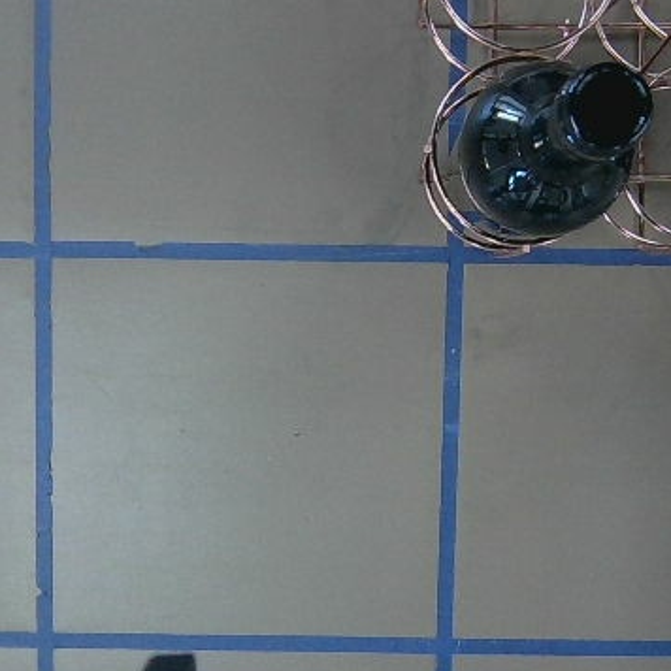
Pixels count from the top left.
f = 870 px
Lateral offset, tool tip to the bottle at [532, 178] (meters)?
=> Around 0.042 meters right.
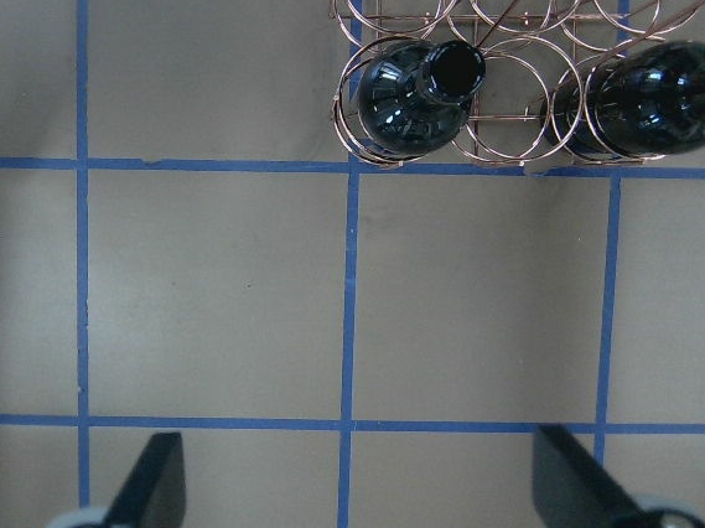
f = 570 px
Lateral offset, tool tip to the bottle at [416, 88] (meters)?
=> Around 0.041 meters right.
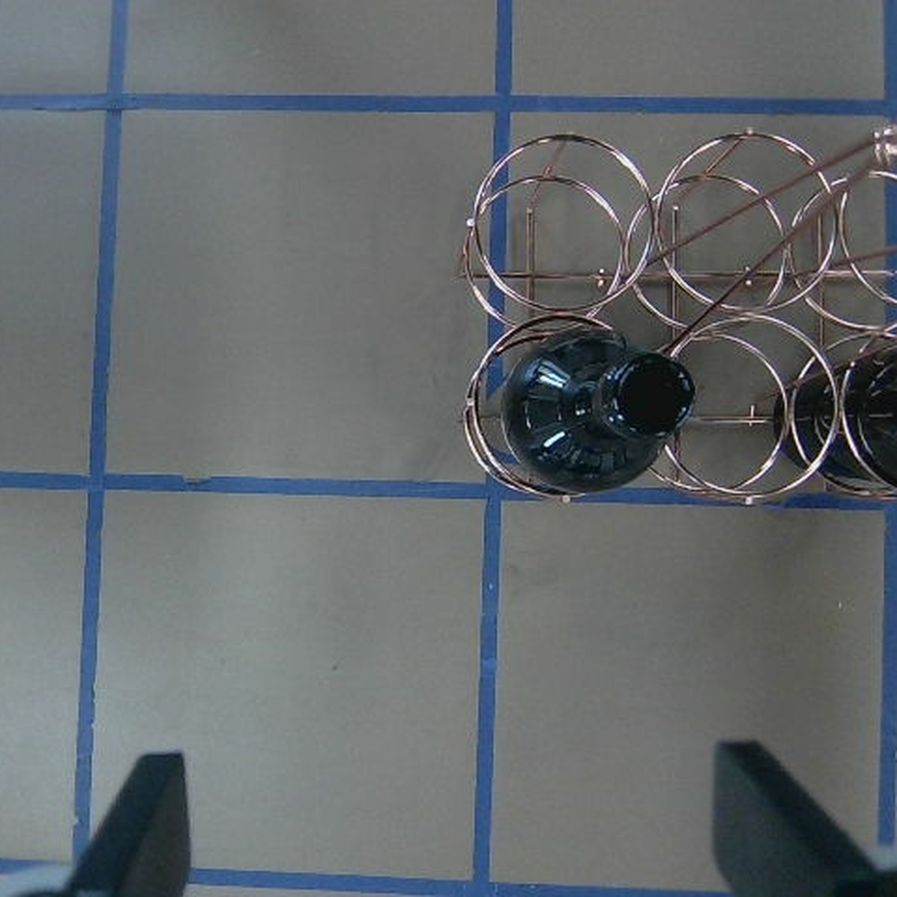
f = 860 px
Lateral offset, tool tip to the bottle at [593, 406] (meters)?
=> Around 0.060 meters right.
